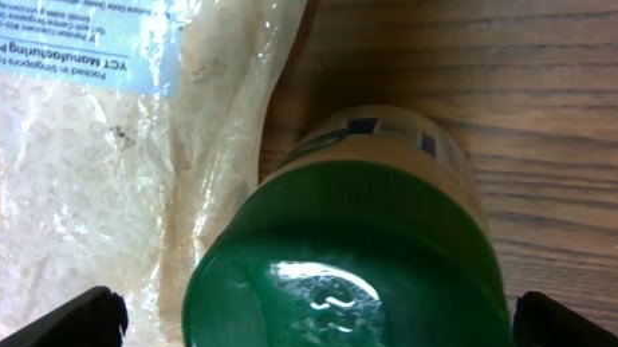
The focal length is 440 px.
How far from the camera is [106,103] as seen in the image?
135mm

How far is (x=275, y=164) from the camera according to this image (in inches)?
6.59

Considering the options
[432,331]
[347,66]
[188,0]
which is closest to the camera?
[432,331]

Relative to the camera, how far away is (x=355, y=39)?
0.143 m

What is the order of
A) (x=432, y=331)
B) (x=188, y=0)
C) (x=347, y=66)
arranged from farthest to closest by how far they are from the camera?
1. (x=347, y=66)
2. (x=188, y=0)
3. (x=432, y=331)

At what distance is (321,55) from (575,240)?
0.111m

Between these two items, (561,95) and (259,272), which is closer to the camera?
(259,272)

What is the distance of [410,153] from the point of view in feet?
0.330

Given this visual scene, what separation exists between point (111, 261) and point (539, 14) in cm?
16.7

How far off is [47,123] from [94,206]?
31mm

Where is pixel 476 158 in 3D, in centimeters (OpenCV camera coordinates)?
(5.8, -0.5, 14.8)

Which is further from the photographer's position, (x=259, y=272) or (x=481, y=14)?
(x=481, y=14)

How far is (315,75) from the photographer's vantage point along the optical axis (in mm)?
151

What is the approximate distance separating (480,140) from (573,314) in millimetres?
77

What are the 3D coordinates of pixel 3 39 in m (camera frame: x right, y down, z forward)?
(-0.090, -0.040, 0.129)

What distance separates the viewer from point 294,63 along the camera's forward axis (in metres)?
0.151

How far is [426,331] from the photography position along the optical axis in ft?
0.249

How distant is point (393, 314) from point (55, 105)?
0.393 ft

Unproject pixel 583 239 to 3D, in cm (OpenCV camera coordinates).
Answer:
(9.7, 2.3, 14.9)

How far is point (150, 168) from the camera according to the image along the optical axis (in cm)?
14.2

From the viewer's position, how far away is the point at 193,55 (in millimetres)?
129

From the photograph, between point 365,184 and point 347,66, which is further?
point 347,66

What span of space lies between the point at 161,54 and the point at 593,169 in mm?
142
